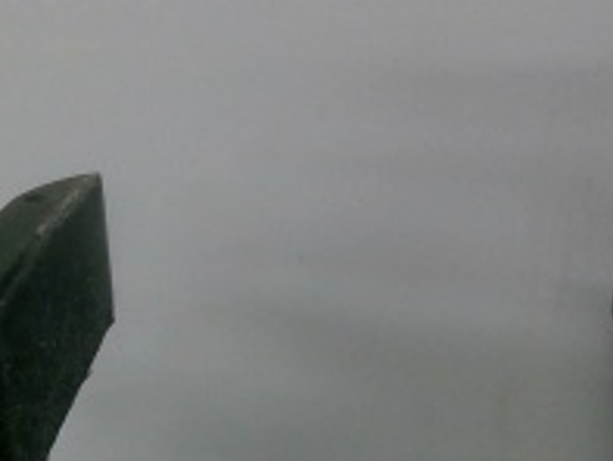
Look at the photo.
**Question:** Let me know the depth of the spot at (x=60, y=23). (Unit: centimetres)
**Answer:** Roughly 19.1 cm from the viewpoint.

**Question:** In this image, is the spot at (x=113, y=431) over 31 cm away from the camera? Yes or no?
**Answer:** no

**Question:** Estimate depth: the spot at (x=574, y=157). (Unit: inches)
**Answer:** Estimated at 5.0 in.

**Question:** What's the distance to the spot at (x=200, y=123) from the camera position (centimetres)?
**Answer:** Roughly 15.7 cm.

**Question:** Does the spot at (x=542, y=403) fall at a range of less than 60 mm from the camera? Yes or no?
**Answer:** no

